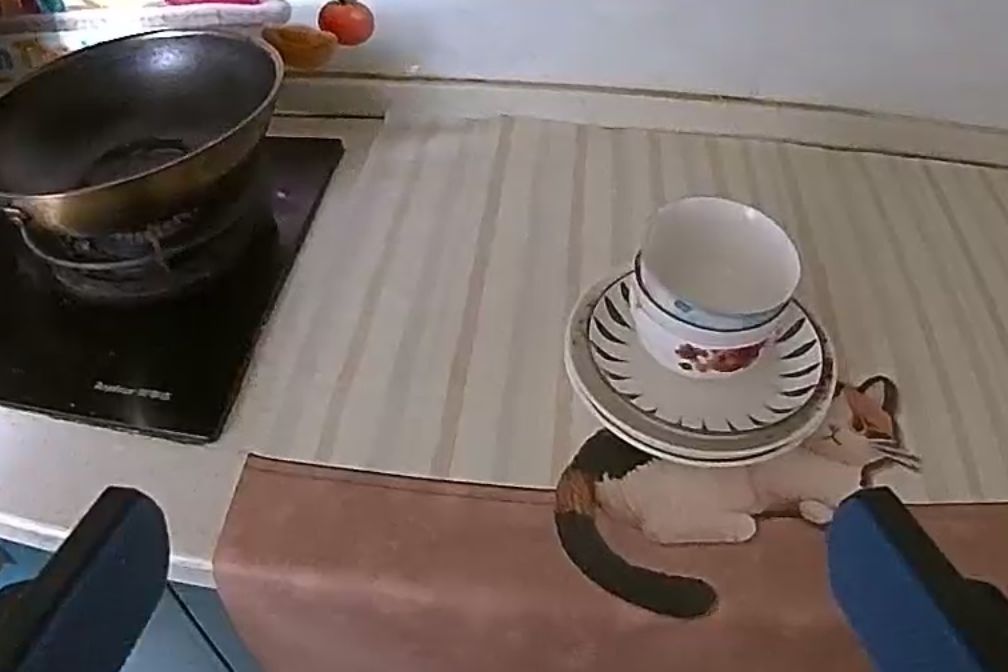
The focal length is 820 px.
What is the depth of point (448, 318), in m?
0.635
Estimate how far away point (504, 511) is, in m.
0.500
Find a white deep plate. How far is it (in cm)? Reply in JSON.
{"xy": [720, 422], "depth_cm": 51.2}
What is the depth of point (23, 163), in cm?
62.0
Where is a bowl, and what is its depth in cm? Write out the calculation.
Pixel: (712, 266)
Edge pixels: (642, 239), (793, 292)
Span in the image = sqrt((793 - 642)^2 + (292 - 239)^2) = 160 px
Real span ≈ 10.4 cm
Distance from the camera = focal length * real span / span in the image = 820 * 10.4 / 160 = 53.3 cm
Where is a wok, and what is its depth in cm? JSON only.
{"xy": [112, 139], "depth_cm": 69.2}
